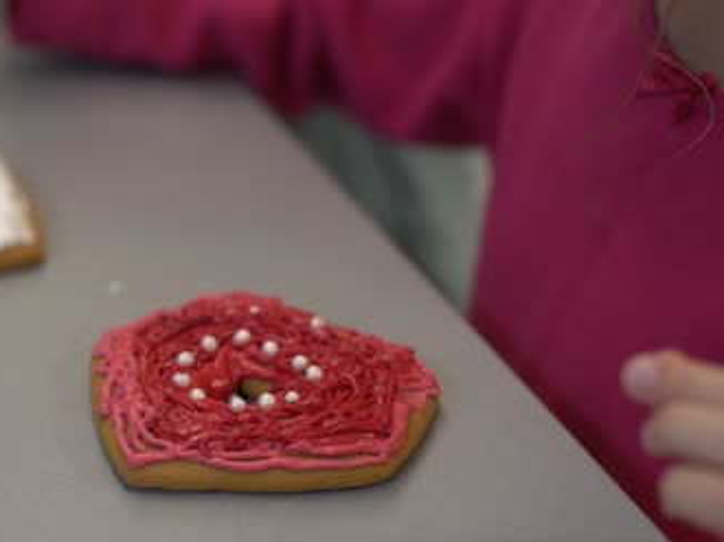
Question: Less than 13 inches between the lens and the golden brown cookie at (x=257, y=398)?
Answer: no

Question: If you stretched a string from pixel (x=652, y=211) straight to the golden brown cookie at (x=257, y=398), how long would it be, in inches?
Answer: about 5.3 inches

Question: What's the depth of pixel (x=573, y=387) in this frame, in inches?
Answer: about 19.0 inches

